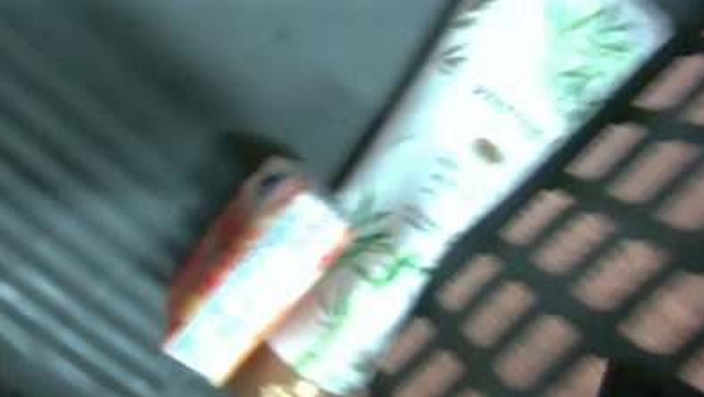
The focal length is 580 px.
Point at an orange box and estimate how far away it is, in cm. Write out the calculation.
Location: (279, 233)
Edge pixels: (175, 358), (315, 190)
Size in the image = sqrt((315 - 175)^2 + (358 - 190)^2) = 219 px
Real size: about 7.3 cm
Distance from the camera = focal length * real size / size in the image = 580 * 7.3 / 219 = 19.3 cm
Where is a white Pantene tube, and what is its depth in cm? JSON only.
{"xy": [554, 33], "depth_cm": 21.2}
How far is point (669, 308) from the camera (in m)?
0.164
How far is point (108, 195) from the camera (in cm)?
23.2
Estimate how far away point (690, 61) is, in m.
0.216
